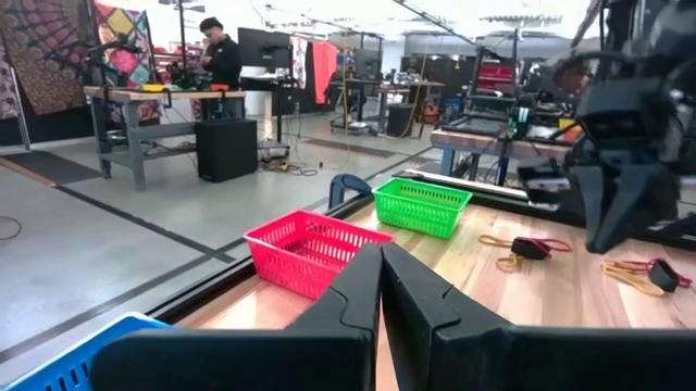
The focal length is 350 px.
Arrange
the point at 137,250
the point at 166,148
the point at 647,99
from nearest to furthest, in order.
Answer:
the point at 647,99, the point at 137,250, the point at 166,148

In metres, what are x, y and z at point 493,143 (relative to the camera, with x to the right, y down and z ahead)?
(0.684, -0.262, 1.683)

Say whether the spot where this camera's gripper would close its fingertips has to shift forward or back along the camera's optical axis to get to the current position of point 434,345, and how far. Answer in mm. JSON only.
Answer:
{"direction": "back", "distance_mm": 50}

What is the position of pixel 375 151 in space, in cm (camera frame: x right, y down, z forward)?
(36.7, -68.0, 510.0)

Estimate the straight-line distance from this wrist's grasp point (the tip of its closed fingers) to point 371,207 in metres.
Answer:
0.573

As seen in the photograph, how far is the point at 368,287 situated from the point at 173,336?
4.5 cm

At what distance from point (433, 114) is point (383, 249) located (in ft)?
17.984

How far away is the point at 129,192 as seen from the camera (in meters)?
3.083

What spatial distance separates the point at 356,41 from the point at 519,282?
504.3 centimetres

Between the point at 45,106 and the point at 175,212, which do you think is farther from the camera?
the point at 45,106

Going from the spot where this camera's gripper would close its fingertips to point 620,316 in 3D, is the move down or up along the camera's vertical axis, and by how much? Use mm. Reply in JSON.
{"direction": "down", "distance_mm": 118}

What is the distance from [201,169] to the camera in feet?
11.658

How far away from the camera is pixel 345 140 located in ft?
17.975

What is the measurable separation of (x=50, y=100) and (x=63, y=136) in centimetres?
42.3

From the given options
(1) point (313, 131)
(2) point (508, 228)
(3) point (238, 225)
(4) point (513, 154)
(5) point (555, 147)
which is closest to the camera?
(2) point (508, 228)

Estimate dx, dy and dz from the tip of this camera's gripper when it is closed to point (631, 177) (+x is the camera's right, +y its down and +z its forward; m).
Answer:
(0.220, -0.036, 0.176)

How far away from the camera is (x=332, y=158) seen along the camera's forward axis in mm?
4704

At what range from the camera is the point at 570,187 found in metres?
0.345

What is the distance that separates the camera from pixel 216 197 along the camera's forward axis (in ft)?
10.313

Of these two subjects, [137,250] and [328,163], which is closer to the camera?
[137,250]

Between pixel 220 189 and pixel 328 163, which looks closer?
pixel 220 189

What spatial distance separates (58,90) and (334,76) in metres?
3.382

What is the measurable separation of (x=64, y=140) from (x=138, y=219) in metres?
2.614

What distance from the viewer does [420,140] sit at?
5513 mm

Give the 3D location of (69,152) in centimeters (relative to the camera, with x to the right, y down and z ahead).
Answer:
(-331.2, -54.2, 410.3)

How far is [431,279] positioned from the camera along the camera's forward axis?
7.8cm

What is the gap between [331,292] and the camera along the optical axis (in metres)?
0.072
